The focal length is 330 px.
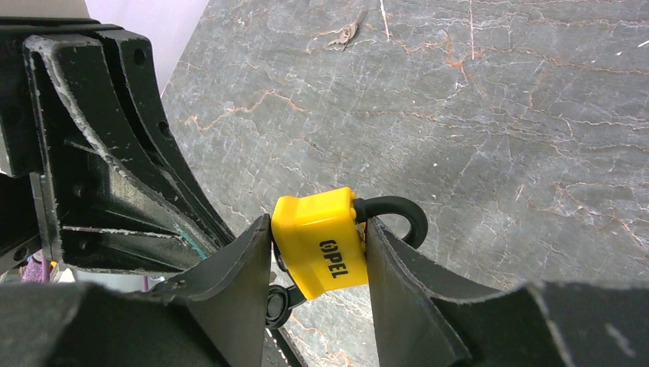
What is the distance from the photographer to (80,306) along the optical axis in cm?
3.5

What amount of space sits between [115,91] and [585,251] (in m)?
0.271

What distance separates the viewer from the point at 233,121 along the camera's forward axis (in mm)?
458

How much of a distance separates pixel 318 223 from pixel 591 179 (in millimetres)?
189

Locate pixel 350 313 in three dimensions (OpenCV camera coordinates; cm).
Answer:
(2.5, 11.5, 29.4)

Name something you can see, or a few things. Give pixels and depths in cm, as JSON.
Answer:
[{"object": "grey desk", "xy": [536, 115], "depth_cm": 23.4}, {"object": "yellow padlock", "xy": [325, 243], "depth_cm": 13.8}]

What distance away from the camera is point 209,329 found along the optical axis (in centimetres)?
6.3

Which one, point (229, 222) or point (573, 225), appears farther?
point (229, 222)

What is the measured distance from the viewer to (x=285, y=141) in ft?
1.272

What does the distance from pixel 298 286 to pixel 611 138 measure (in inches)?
8.46

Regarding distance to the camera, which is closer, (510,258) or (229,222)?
(510,258)

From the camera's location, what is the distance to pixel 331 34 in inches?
14.77

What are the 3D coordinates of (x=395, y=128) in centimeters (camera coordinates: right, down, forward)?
(6.6, -5.2, 30.2)

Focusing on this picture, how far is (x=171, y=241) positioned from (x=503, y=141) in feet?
0.758

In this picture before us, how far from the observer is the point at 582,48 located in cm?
22.5

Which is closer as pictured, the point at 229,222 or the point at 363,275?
the point at 363,275

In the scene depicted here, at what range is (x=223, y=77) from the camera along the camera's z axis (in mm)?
496

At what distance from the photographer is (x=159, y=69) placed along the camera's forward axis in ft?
2.090
